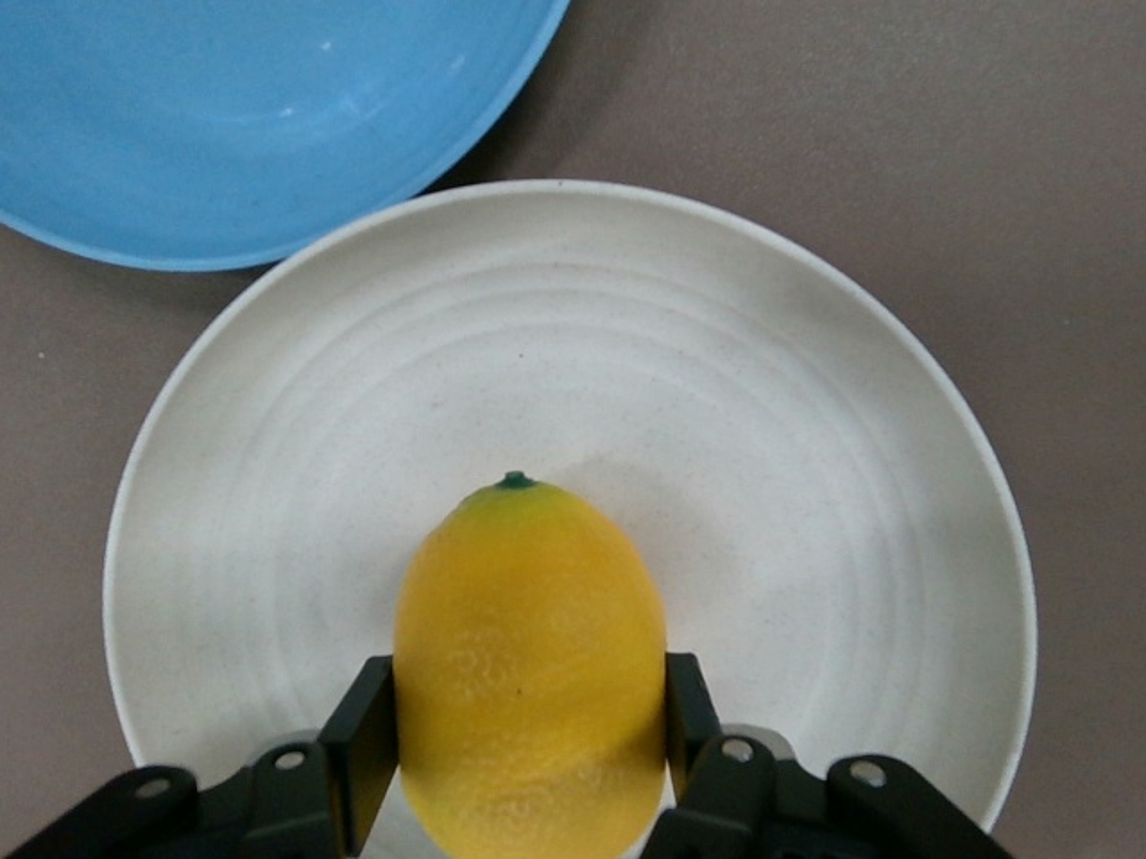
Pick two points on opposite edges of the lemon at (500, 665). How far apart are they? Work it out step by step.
Actual size ~ 5.6 cm
Opposite edges: (393, 665), (663, 665)
Size in pixels = 663 - 393 = 270 px
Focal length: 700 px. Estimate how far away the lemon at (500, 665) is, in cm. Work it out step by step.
Depth = focal length * actual size / size in pixels = 700 * 5.6 / 270 = 14.5 cm
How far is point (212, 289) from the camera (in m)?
0.19
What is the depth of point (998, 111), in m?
0.16
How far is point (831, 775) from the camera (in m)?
0.11
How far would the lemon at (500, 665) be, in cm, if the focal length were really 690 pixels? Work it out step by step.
Depth = focal length * actual size / size in pixels = 690 * 5.6 / 270 = 14.3 cm
